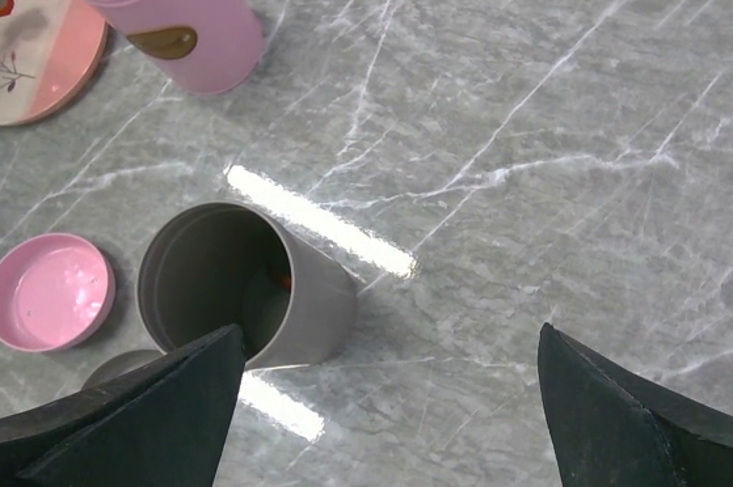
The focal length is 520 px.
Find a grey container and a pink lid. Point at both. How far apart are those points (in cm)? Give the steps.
Grey container: at (245, 292), depth ≈ 46.1 cm
Pink lid: at (49, 292), depth ≈ 48.4 cm
Difference across the image ≈ 19.5 cm
Depth difference = 48.4 - 46.1 = 2.3 cm
Straight-line distance = √(difference across the image² + depth difference²) = √(19.5² + 2.3²) = 19.6 cm
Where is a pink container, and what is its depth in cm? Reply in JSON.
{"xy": [188, 22], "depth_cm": 41.1}
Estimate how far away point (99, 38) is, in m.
0.52
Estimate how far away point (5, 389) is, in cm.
48.9
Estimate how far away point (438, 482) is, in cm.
42.2
